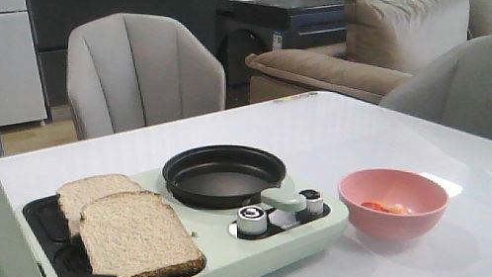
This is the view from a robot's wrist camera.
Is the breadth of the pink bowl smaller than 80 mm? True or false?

False

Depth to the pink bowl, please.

674 mm or so.

